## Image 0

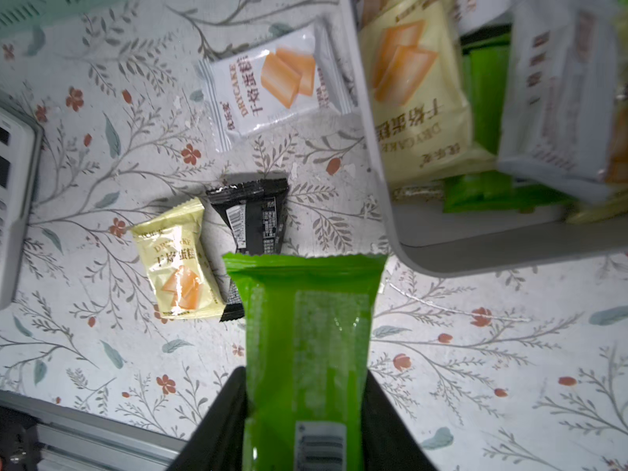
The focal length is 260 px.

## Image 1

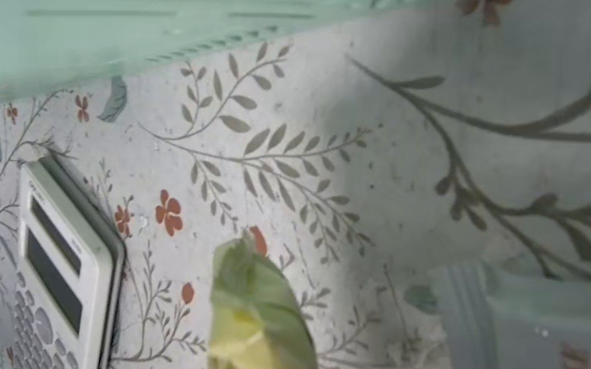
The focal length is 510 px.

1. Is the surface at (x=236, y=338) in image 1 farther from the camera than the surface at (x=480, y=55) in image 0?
Nope.
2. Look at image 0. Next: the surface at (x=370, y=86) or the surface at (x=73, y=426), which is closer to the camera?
The surface at (x=370, y=86).
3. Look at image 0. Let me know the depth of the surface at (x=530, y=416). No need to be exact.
About 7 inches.
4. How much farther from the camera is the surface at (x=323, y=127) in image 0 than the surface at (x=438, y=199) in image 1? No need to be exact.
2 inches.
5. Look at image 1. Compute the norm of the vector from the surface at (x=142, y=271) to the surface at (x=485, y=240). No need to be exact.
About 6 inches.
